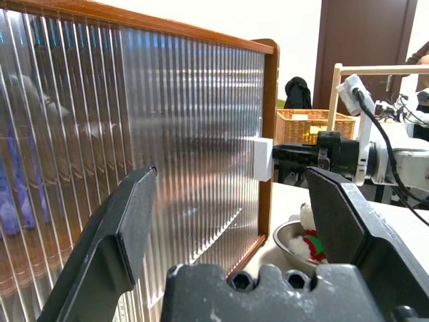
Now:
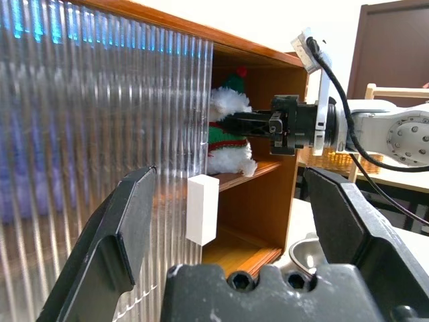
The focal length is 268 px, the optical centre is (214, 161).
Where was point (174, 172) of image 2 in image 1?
hidden
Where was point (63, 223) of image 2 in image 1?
[38, 239]
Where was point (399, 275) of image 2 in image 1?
on the gripper
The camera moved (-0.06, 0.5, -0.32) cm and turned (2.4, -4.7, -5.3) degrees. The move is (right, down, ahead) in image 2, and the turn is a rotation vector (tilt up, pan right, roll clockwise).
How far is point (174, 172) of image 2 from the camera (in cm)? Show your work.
Match in image 1: hidden, so can't triangulate
Estimated depth ≈ 22.9 cm
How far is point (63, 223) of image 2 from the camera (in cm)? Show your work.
Match in image 1: (38, 239)
Lens distortion: small
With the camera's turn undone = (38, 239) rotated by (-2.4, 4.7, 5.3) degrees = (60, 232)
Disparity in y = 232 − 223 = 9 px, too small to triangulate
Estimated depth ≈ 15.9 cm
